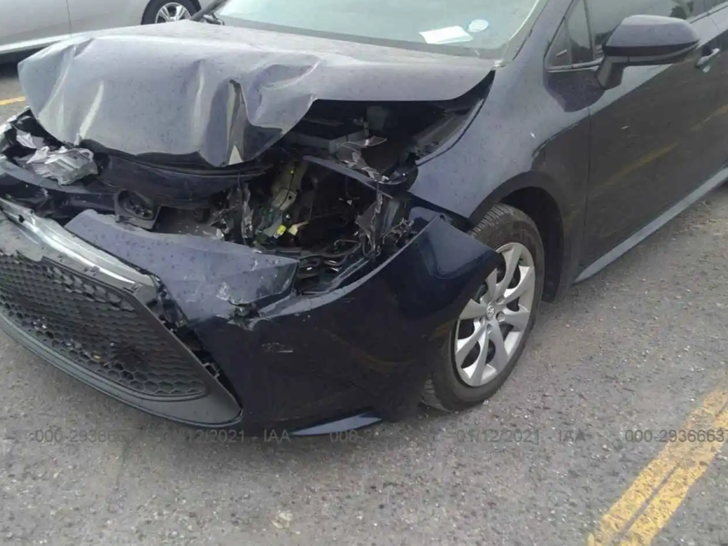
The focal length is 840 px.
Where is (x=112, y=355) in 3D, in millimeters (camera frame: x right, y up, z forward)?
(-776, -255, 2569)

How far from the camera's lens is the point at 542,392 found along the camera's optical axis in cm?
314

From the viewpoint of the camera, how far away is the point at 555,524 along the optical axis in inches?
100

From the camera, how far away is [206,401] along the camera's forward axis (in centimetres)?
248

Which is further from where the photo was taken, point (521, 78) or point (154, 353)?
point (521, 78)

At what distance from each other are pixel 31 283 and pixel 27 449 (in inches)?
22.3

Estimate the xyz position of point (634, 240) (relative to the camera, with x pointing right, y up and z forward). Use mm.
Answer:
(1167, 145, 3701)

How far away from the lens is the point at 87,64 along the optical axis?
2855mm

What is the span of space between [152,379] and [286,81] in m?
0.99

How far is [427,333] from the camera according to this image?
255cm

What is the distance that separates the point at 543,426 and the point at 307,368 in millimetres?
976

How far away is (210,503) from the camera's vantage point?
2559mm

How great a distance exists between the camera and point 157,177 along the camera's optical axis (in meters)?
2.58

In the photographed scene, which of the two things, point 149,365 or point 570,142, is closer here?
point 149,365

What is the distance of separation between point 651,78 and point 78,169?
2.25 m

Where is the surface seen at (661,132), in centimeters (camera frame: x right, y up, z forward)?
(124, 59, 355)

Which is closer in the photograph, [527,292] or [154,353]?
[154,353]

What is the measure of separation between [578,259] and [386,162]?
3.51 ft

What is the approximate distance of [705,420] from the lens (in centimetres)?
302

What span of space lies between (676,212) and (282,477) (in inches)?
92.4

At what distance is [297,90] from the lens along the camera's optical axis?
2.50m
